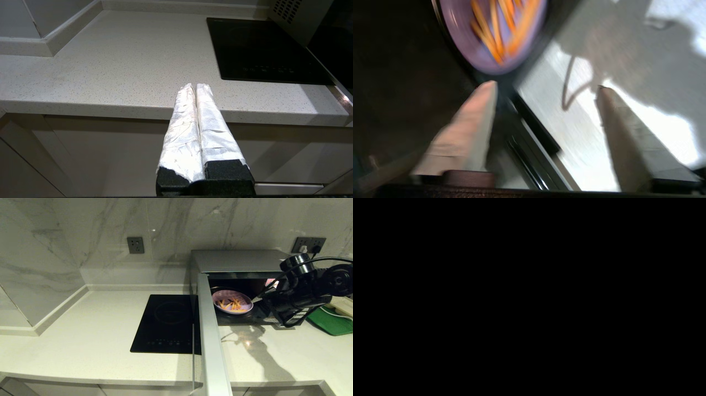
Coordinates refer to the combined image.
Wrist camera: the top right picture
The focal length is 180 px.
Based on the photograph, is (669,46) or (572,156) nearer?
(669,46)

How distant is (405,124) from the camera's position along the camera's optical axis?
0.278 m

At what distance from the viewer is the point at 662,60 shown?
0.641 feet

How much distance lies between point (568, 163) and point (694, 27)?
0.883ft

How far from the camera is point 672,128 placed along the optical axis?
212 millimetres

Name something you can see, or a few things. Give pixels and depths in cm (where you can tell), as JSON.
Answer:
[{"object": "pale countertop", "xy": [587, 143], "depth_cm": 29.5}, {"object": "plate", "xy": [464, 36]}]

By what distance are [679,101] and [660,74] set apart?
3.8cm

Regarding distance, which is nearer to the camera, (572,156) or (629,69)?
(629,69)

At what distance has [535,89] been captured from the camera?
1.053ft

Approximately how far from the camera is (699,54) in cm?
17.6

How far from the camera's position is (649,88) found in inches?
8.35

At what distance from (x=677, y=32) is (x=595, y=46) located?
0.280 feet

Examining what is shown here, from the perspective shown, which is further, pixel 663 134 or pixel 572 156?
pixel 572 156

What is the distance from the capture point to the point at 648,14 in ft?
0.620

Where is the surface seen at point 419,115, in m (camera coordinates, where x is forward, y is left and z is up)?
(0.294, 0.187, -0.026)

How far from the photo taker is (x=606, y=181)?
29.9 centimetres

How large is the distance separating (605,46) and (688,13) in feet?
0.269

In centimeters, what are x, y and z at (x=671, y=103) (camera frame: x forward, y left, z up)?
(20.4, -16.6, -0.5)
